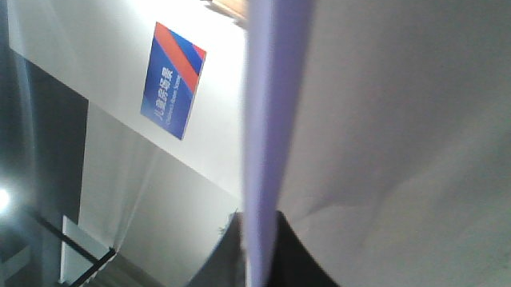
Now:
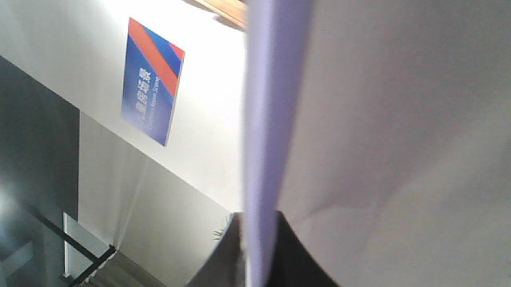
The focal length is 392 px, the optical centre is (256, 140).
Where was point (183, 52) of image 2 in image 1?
[205, 52]
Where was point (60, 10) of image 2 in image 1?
[89, 15]
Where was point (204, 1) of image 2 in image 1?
[227, 7]
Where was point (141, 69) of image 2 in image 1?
[163, 69]
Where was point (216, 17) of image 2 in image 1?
[236, 22]
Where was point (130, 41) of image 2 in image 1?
[156, 43]
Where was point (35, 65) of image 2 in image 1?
[59, 65]
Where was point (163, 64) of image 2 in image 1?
[185, 63]
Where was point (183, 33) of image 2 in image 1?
[206, 36]
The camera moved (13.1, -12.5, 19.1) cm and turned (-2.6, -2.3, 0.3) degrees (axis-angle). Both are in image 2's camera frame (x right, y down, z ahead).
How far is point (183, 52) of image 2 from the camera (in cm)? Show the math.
Same point in image 1: (205, 52)
Lens distortion: small
Without the rotation = (205, 52) rotated by (2.6, 2.3, -0.3) degrees = (220, 34)
Shift in x = 220 − 183 = 37 px
Pixels from centre = 220 − 256 = -36 px
Depth = (focal length × move right − pixels from centre × move ahead) / shift = (392 × 13.1 − (-36) × 19.1) / 37 = (5135.2 − (-687.6)) / 37 = 5822.8 / 37 = 157.4 cm
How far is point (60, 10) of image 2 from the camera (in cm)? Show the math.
Same point in image 1: (89, 15)
Lens distortion: small
Without the rotation = (89, 15) rotated by (2.6, 2.3, -0.3) degrees = (104, -2)
Shift in x = 104 − 60 = 44 px
Pixels from centre = 104 − 256 = -152 px
Depth = (focal length × move right − pixels from centre × move ahead) / shift = (392 × 13.1 − (-152) × 19.1) / 44 = (5135.2 − (-2903.2)) / 44 = 8038.4 / 44 = 182.7 cm
